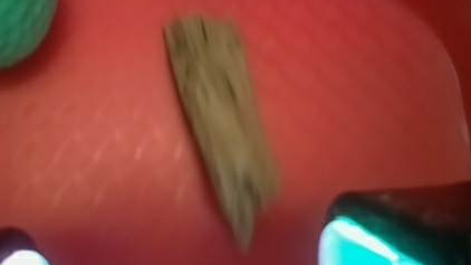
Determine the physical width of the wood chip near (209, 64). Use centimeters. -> 2.1 cm
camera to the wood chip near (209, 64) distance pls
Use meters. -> 0.117 m
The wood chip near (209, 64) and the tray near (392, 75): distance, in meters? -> 0.068 m
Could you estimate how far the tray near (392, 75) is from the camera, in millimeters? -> 129 mm
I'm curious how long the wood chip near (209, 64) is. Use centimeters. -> 6.9 cm
